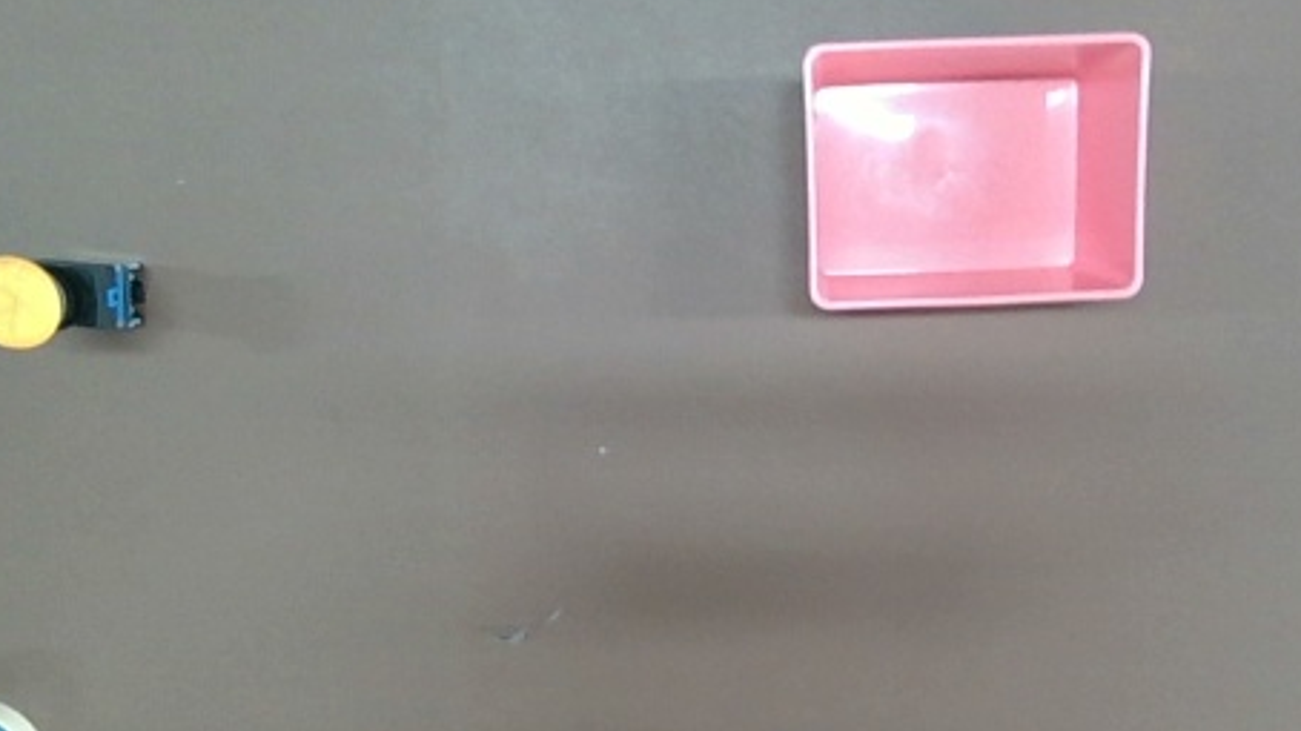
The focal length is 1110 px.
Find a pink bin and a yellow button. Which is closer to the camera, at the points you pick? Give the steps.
Pink bin: at (975, 164), depth ~ 53.1 cm
Yellow button: at (12, 293), depth ~ 45.9 cm
Depths: 45.9 < 53.1
Closer to the camera: yellow button
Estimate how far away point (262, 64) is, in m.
0.514
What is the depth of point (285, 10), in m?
0.509
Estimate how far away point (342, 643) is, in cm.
57.8
